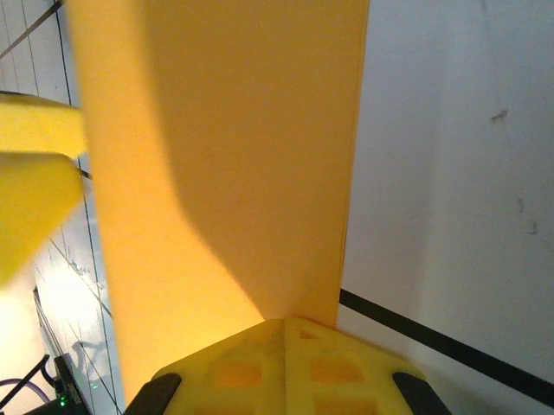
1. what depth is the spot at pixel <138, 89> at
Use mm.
The depth is 137 mm.
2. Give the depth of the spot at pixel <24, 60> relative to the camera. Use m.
0.303 m or so.
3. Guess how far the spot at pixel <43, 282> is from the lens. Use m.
Roughly 0.514 m from the viewpoint.
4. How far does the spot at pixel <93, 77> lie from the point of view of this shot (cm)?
Approximately 17.7 cm.
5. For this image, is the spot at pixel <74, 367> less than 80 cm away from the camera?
yes
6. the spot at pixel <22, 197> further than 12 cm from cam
no
